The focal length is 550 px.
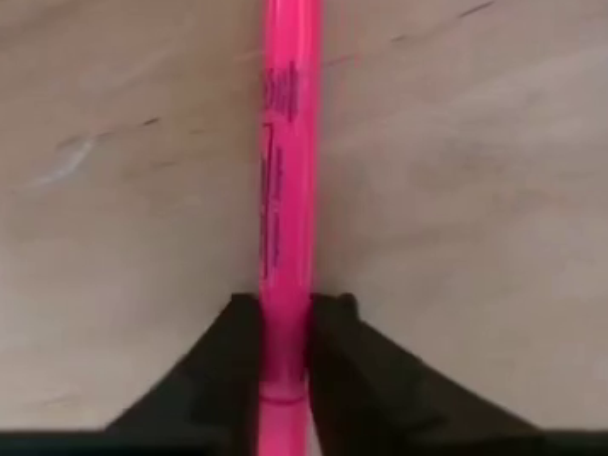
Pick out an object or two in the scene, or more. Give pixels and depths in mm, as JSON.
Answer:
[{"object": "hot-pink marker", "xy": [283, 174], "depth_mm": 94}]

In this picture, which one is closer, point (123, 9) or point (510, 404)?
point (123, 9)

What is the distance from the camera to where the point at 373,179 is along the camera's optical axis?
0.332ft

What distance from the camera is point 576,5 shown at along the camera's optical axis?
3.80 inches

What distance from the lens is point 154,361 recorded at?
10.7 centimetres

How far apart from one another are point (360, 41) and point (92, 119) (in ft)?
0.154

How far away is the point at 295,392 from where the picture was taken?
0.101m

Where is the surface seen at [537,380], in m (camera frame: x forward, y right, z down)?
(0.119, 0.047, 0.031)

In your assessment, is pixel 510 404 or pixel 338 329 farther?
pixel 510 404

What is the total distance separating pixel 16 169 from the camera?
0.301 ft

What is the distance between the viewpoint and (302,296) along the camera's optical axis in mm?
99

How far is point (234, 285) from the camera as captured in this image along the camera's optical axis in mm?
104

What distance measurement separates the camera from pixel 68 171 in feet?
0.306

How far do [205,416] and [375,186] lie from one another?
5.5cm

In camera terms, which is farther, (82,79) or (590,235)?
(590,235)

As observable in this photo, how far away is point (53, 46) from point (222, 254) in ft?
0.151

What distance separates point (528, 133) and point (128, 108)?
70 mm

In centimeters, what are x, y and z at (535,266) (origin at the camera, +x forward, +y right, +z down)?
(11.1, 4.4, 0.7)
